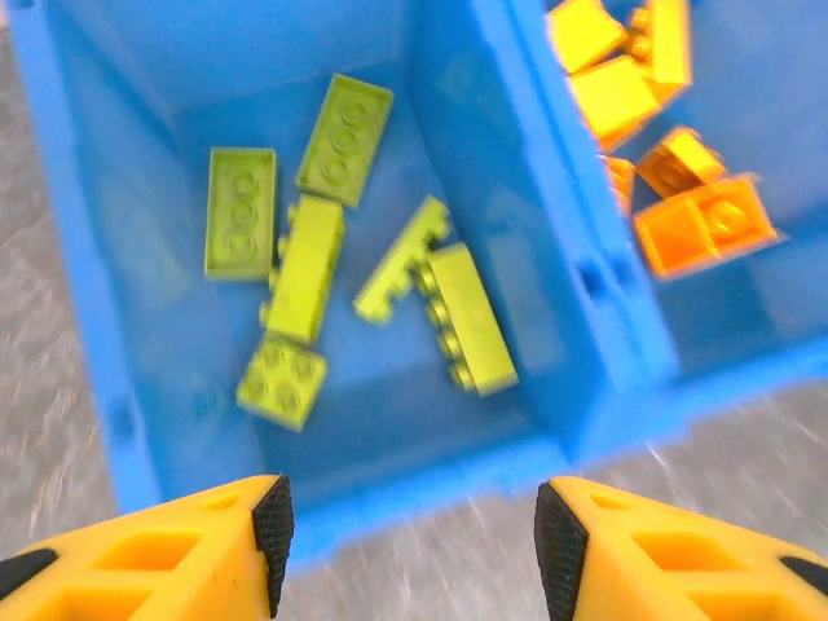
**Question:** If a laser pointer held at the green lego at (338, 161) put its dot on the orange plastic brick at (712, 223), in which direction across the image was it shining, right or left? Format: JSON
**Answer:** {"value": "right"}

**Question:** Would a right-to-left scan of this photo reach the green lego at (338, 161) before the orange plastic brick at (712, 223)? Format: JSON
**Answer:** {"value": "no"}

